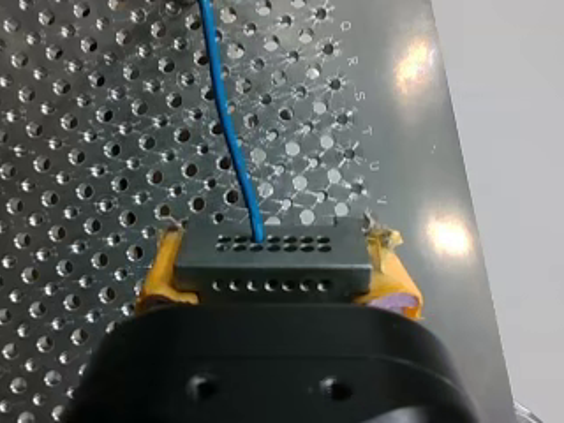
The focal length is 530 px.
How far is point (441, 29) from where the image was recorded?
0.326 metres

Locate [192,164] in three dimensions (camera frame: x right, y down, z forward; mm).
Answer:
(-51, -27, 304)

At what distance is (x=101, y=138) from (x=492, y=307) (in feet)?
0.813

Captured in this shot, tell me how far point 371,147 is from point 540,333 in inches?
6.18

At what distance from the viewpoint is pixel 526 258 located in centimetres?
32.7

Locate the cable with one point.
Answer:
(230, 124)

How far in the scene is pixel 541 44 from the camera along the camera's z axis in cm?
32.9

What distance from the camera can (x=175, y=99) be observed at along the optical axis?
308mm

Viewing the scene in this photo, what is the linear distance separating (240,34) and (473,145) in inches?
6.01

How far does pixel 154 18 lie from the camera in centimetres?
30.3

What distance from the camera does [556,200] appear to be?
330mm

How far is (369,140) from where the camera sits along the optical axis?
0.308 metres

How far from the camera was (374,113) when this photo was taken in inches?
12.12

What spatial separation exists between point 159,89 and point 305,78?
0.083 meters

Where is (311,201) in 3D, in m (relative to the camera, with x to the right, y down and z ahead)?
(0.017, -0.006, 0.306)

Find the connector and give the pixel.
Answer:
(270, 265)
